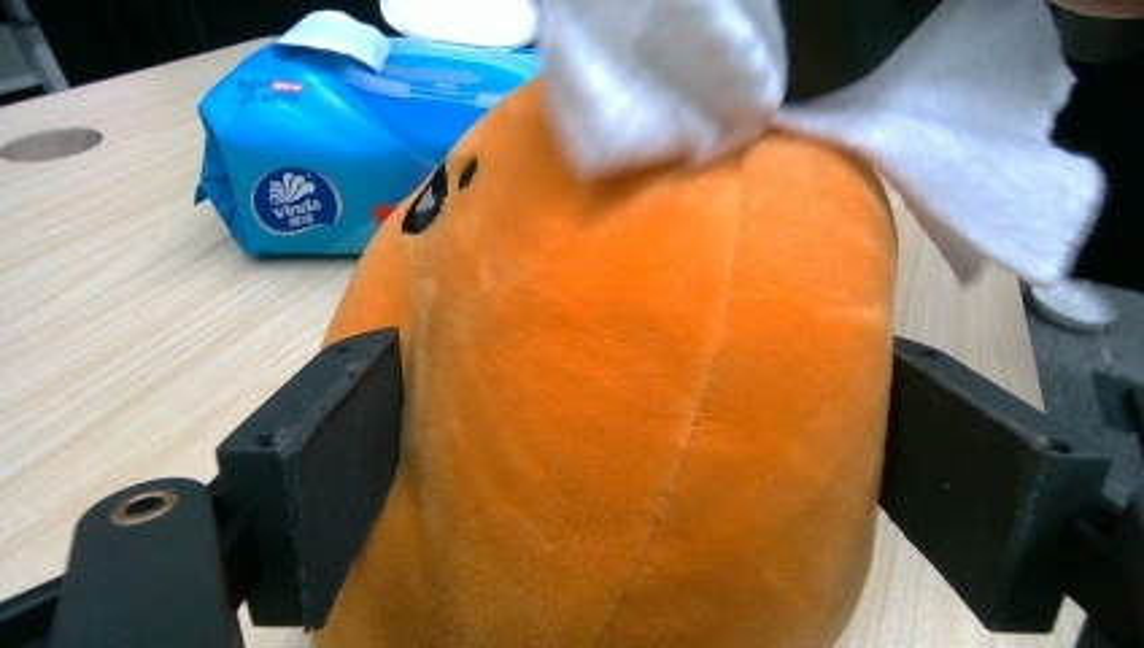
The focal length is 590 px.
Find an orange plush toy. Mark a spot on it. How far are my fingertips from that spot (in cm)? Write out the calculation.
Where the fingertips would meet: pixel (621, 363), depth ≈ 11.4 cm
Orange plush toy: pixel (635, 406), depth ≈ 6.7 cm
Forward = object depth - fingertip depth = 6.7 - 11.4 = -4.7 cm
Right of the fingertips ≈ -0.2 cm
Down from the fingertips ≈ 0.2 cm
Straight-line distance = √(forward² + right² + down²) = √((-4.7)² + (-0.2)² + 0.2²) = 4.7 cm
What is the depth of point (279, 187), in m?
0.23
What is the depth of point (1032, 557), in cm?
6.2
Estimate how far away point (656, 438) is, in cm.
6.6
